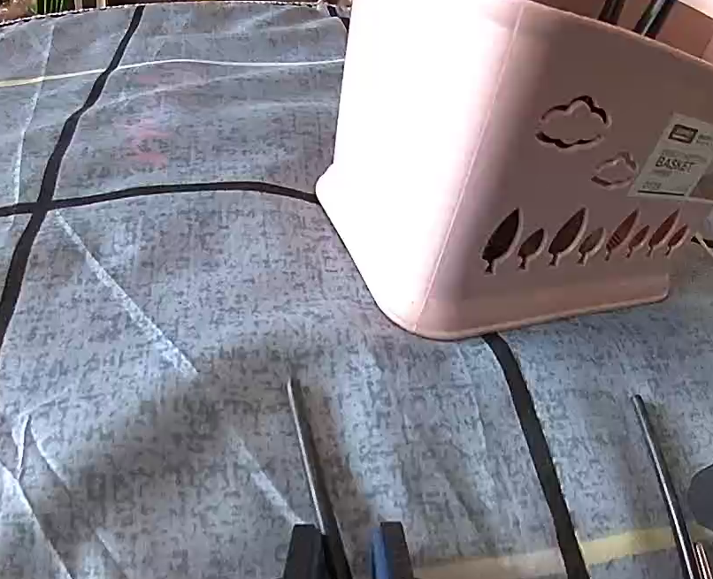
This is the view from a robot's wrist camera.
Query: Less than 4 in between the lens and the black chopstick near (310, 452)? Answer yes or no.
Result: no
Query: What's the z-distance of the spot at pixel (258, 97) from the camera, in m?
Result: 0.272 m
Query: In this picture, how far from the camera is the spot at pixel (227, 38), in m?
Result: 0.344 m
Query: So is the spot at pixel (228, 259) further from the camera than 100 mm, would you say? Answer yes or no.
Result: yes
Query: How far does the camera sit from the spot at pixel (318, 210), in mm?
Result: 213 mm
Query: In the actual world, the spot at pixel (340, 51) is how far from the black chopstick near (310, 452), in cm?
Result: 29.6 cm
